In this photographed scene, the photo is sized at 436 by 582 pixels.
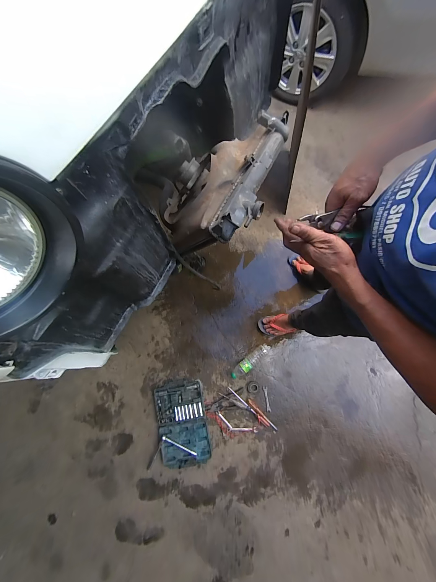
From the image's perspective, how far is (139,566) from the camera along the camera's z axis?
106.8 centimetres

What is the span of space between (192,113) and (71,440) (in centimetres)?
146.5

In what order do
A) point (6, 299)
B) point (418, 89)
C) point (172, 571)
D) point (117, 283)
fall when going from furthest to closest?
point (418, 89) > point (172, 571) > point (117, 283) > point (6, 299)

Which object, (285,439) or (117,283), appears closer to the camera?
(117,283)

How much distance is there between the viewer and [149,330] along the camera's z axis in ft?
4.208

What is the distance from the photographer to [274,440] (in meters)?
1.138

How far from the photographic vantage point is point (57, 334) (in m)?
0.468

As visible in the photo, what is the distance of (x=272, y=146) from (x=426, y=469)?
4.892 ft

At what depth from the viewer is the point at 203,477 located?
3.626ft

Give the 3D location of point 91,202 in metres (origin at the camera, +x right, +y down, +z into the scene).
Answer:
(-0.207, -0.146, 0.387)

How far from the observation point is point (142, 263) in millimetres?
539

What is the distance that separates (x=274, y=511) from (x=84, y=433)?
987 mm

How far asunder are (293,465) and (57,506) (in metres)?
1.125

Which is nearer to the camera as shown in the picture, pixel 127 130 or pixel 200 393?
pixel 127 130

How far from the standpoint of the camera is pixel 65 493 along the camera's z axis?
1114mm

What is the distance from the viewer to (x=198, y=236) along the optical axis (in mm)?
552

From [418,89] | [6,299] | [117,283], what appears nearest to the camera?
[6,299]

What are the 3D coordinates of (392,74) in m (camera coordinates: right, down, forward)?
(0.917, -1.133, 1.234)

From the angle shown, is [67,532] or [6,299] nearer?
[6,299]

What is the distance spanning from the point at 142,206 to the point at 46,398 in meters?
1.219

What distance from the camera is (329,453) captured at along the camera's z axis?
43.64 inches

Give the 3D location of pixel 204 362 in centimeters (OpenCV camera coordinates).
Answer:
(-7.3, 37.0, 122.9)

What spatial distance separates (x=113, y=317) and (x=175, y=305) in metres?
0.660
